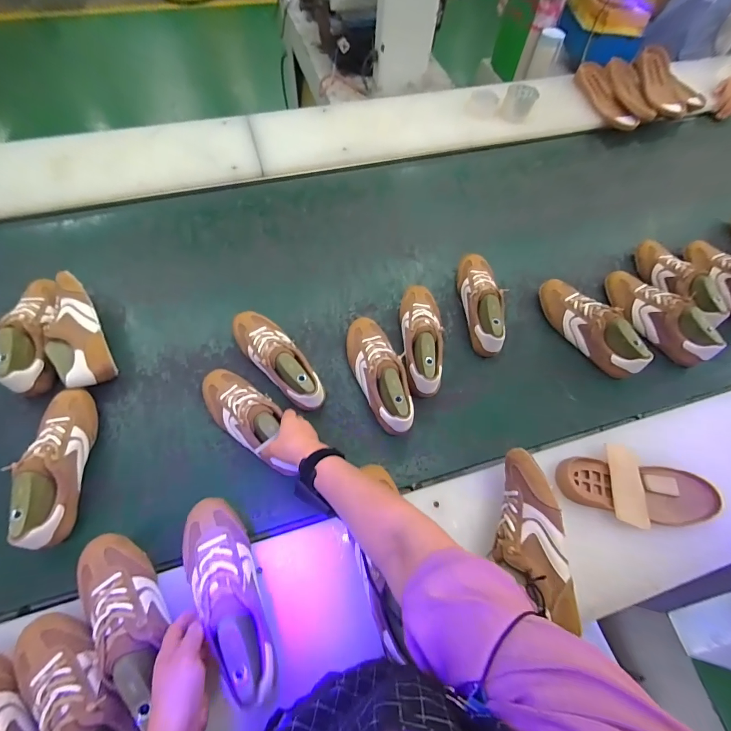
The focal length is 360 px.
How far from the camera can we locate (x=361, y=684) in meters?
0.323

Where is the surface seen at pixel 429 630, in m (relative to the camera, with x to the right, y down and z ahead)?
(0.048, 0.199, 0.272)

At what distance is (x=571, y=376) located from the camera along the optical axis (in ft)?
2.544

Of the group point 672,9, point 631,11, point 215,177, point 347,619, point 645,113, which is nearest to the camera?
point 347,619

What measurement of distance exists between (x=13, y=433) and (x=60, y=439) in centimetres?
15.0

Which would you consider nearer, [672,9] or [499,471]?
[499,471]

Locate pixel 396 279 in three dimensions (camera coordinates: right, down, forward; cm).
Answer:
(7.3, -20.4, 86.2)

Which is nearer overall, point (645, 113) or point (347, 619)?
point (347, 619)

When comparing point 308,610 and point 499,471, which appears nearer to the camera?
point 308,610

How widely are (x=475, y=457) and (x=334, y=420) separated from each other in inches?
11.02

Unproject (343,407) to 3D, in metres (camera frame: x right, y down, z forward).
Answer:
(-0.045, 0.085, 0.723)

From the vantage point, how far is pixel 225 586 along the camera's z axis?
0.467m

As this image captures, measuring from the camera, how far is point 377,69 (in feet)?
3.649

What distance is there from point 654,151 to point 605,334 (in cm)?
92.7

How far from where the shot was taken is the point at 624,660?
0.707 m

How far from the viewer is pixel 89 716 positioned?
0.404 metres

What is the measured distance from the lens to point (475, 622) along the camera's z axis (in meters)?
0.248

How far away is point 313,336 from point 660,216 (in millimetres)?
1206

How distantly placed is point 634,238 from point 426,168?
644 mm

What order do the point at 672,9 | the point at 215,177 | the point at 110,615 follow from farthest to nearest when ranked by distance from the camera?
1. the point at 672,9
2. the point at 215,177
3. the point at 110,615

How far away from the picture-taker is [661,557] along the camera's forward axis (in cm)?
60.9

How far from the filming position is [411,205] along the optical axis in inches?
39.71

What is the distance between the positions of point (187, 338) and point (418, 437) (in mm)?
521
